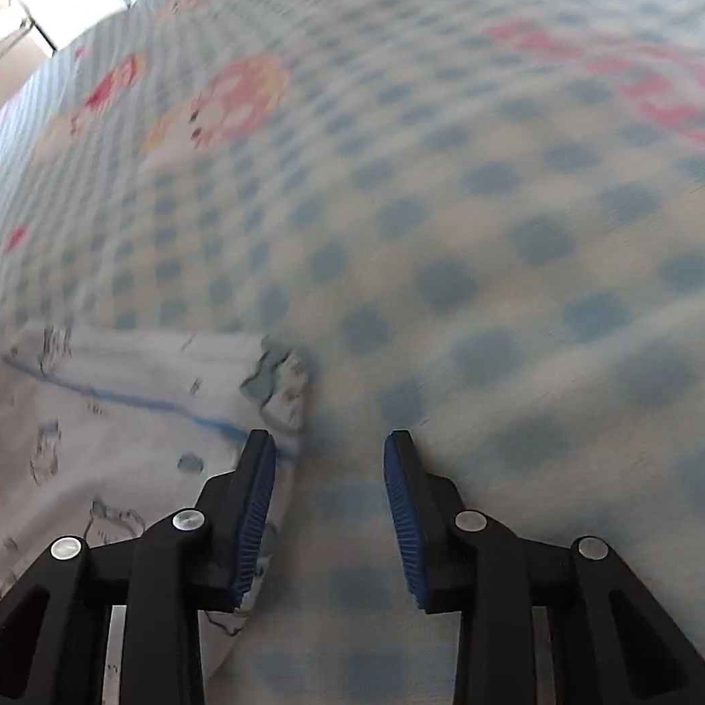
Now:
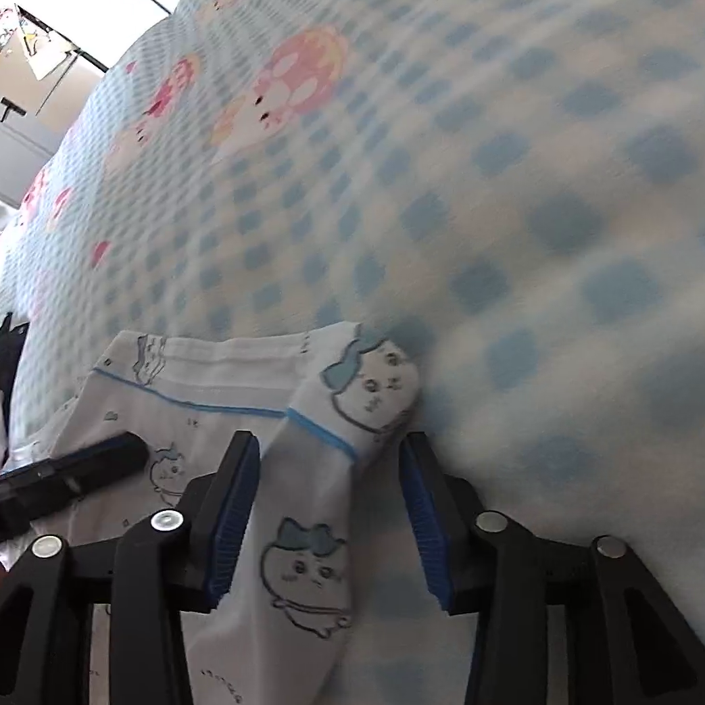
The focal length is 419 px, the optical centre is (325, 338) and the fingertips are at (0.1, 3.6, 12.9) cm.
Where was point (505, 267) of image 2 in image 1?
[393, 310]
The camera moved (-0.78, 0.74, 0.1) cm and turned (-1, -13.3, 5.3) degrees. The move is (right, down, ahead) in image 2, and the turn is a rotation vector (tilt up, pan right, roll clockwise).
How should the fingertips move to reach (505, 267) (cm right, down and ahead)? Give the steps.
Same point in image 1: (393, 310)
Lens distortion: too large to triangulate
Depth by eye ≈ 11.9 cm
Right of the camera ≈ 5.6 cm
Down from the camera ≈ -2.2 cm
From the fingertips = (right, down, depth) - fingertips = (5.6, -2.2, 11.9) - (0.1, 3.6, 12.9) = (5.5, -5.8, -1.0) cm
Between the fingers? no
